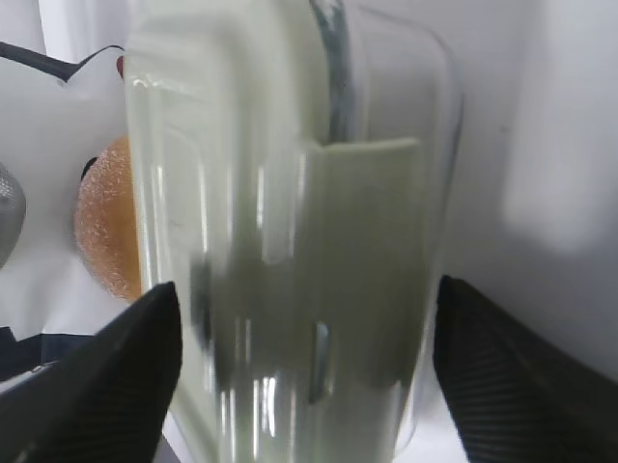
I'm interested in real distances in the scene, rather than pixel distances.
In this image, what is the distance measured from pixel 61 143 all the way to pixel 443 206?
26.7 cm

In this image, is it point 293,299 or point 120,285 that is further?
point 120,285

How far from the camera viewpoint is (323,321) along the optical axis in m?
0.085

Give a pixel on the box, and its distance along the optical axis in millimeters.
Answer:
[289,240], 82 millimeters

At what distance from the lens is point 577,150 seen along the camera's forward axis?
94 millimetres

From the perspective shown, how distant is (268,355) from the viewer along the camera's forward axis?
9.1cm

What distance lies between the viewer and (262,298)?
89 mm

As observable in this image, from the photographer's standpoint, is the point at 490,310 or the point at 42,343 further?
the point at 42,343

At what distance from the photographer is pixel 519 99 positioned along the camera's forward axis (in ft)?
0.337

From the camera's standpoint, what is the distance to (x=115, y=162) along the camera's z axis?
0.279 metres

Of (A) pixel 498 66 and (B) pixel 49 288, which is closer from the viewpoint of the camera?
(A) pixel 498 66

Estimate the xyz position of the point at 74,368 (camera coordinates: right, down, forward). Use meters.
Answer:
(-0.040, 0.026, 0.080)

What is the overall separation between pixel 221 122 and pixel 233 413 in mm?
64

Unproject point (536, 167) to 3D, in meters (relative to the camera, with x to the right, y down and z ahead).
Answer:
(0.048, -0.010, 0.102)

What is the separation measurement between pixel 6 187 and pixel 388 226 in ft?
0.848

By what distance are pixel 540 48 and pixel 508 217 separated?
0.037 meters

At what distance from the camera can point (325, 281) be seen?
0.270 feet

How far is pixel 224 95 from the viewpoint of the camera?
0.277 ft
